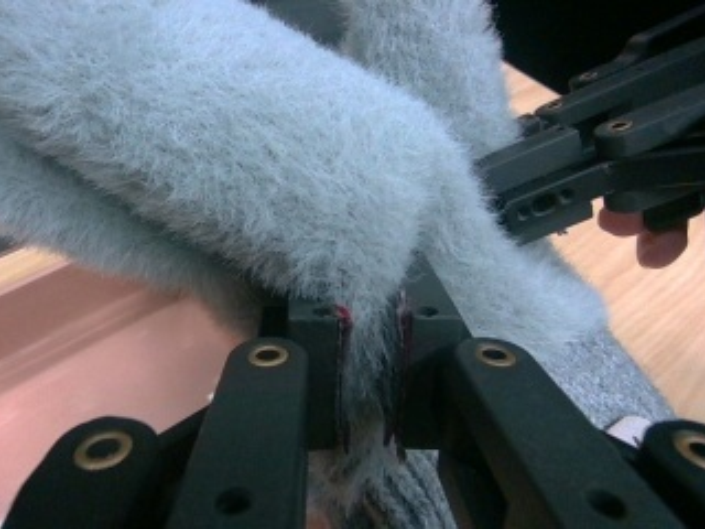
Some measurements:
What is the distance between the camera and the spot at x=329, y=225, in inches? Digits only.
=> 3.3
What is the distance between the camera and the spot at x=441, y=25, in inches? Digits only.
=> 4.4
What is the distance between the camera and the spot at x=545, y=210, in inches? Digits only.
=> 4.2
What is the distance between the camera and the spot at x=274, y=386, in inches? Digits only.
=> 2.5
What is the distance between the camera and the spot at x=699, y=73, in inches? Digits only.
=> 5.3
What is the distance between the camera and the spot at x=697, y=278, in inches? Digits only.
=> 16.6
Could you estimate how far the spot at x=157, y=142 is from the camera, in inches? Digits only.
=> 3.1
